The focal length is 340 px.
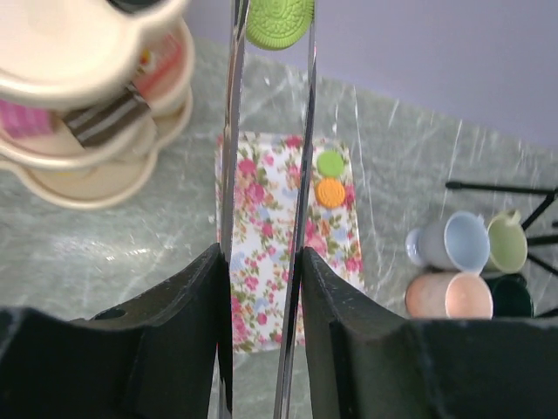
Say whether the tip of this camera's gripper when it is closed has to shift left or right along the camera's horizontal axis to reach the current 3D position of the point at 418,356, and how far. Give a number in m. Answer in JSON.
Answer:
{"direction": "right", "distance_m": 0.019}

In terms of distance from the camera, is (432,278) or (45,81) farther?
(432,278)

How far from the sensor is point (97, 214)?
41.8 centimetres

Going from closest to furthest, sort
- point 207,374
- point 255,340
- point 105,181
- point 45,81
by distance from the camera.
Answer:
point 207,374 → point 45,81 → point 105,181 → point 255,340

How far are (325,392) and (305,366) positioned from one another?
0.439 meters

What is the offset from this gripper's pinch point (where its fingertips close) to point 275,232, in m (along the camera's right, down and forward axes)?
(0.003, 0.012, 0.338)

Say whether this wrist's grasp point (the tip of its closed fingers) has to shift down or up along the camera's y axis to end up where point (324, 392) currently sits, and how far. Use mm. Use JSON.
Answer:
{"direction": "down", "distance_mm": 19}

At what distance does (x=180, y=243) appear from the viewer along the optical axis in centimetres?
44.4

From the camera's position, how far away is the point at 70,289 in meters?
0.393

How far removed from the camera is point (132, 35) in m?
0.223

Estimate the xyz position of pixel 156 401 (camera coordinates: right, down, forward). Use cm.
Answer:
(-2.4, 3.8, 6.8)

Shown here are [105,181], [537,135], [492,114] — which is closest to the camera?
[105,181]

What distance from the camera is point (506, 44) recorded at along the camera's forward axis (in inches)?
18.92

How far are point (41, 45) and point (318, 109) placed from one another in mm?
415

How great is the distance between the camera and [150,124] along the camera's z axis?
1.406 feet

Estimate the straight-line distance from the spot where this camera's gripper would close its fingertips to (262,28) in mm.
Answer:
110

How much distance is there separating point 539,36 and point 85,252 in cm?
65.9

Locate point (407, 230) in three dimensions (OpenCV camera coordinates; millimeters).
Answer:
(217, 31, 571)

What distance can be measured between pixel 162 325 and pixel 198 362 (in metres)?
0.034

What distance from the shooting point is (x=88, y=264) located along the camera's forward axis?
405mm

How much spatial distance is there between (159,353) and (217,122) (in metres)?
0.461

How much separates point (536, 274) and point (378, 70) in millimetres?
497

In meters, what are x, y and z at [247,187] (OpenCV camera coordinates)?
(-0.044, -0.035, 0.486)

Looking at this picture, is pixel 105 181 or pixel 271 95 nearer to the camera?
pixel 105 181

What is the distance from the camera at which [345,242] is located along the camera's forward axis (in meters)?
0.522

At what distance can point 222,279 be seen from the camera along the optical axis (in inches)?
5.13

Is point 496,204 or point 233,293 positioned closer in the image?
point 233,293
